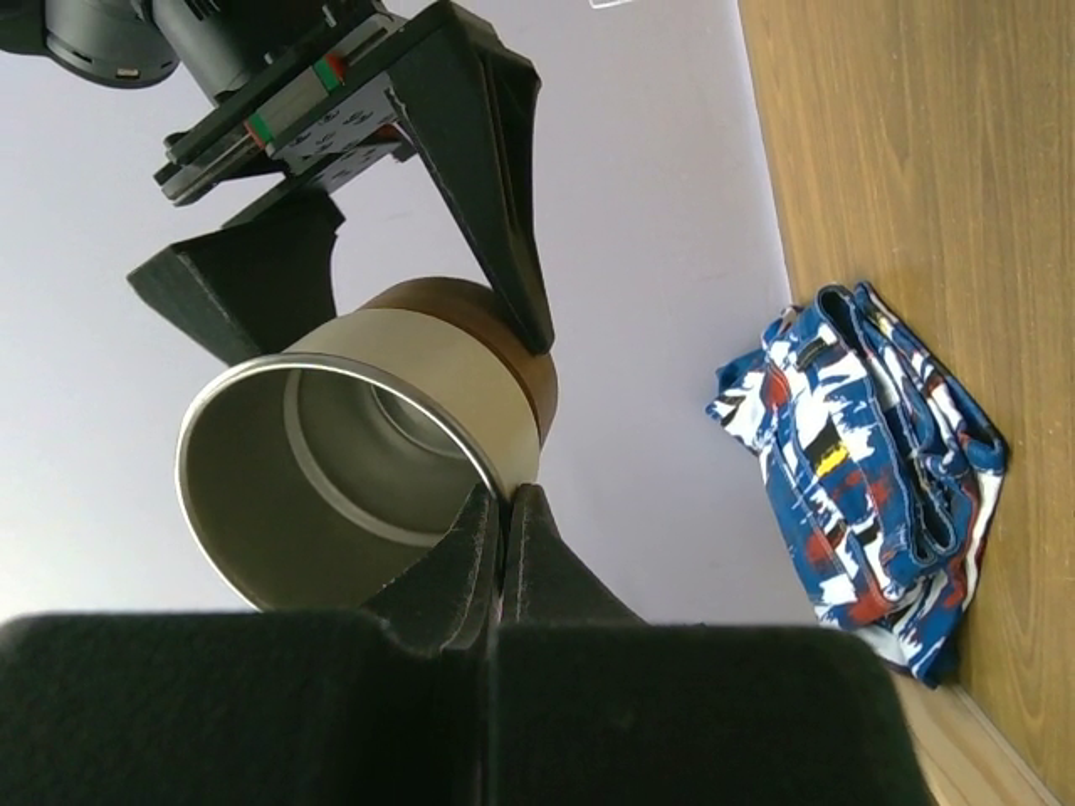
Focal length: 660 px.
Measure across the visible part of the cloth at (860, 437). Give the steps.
Real span ≈ 26.1 cm
Endpoints: (791, 307), (958, 620)
Span in the image = √((958 - 791)² + (620 - 307)²) = 355 px
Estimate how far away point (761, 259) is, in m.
0.593
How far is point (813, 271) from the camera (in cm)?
51.0
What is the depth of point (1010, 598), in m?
0.342
